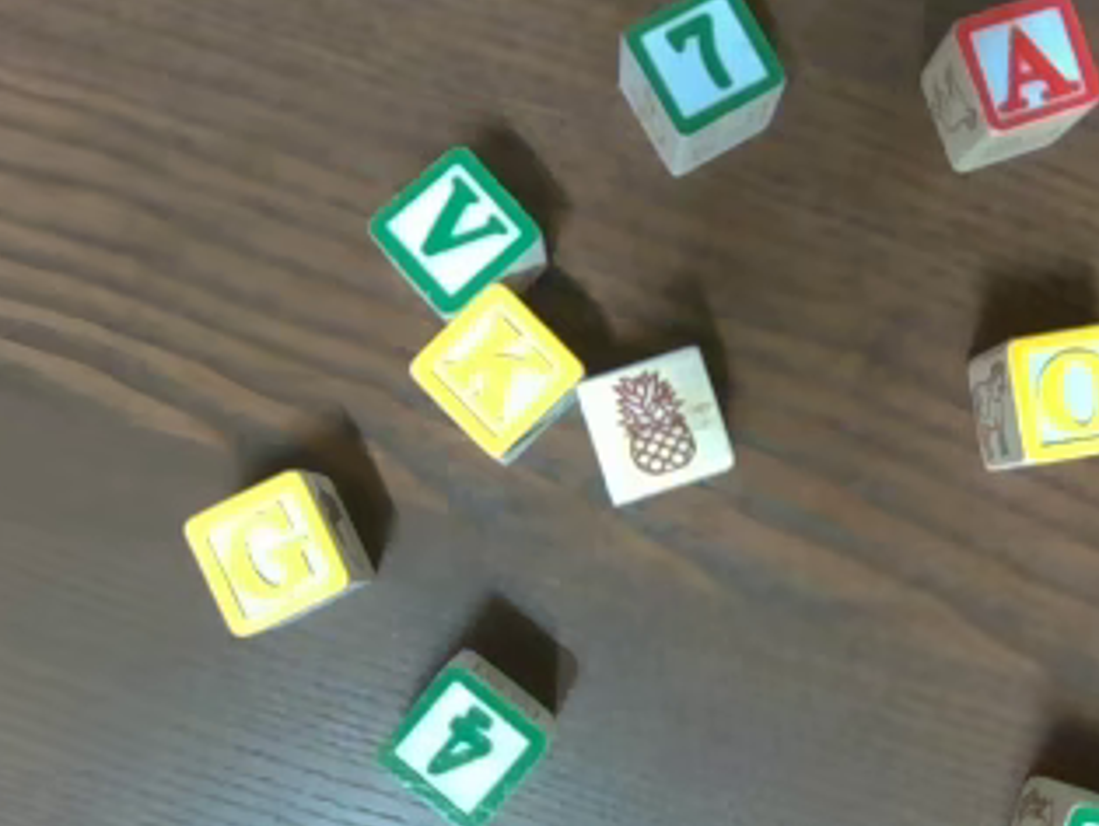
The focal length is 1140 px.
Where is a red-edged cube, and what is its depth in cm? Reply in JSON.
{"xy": [1016, 92], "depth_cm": 26.9}
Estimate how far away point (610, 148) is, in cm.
29.7
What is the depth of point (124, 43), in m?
0.296
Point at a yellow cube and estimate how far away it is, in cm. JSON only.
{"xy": [495, 365], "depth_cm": 26.5}
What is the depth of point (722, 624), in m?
0.294
